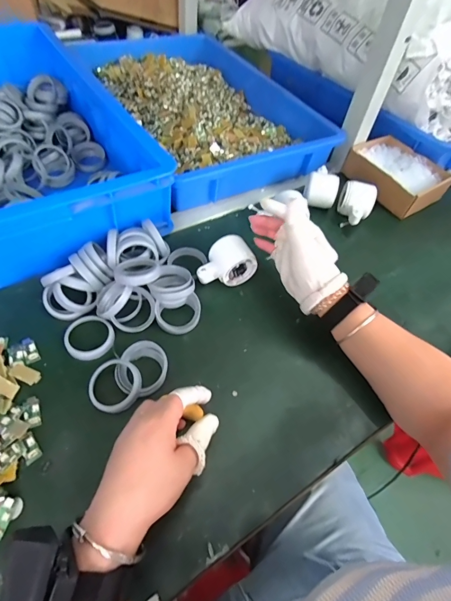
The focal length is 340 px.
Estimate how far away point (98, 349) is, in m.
0.427
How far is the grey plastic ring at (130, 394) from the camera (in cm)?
38.7
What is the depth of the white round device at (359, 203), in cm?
59.8
